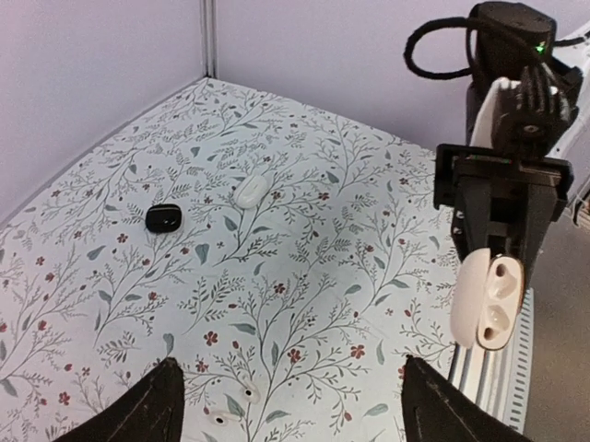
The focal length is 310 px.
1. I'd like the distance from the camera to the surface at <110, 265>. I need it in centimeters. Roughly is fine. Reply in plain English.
In camera coordinates, the surface at <110, 265> has a depth of 38 cm.
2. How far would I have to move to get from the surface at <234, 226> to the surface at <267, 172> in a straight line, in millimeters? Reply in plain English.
As the crow flies, the surface at <234, 226> to the surface at <267, 172> is 127 mm.
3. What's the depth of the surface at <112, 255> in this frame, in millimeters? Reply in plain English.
The surface at <112, 255> is at a depth of 386 mm.
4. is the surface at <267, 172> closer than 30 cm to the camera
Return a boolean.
false
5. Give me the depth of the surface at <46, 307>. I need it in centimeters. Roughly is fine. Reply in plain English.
In this image, the depth of the surface at <46, 307> is roughly 32 cm.
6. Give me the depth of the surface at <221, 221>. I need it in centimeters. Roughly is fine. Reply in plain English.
The surface at <221, 221> has a depth from the camera of 45 cm.
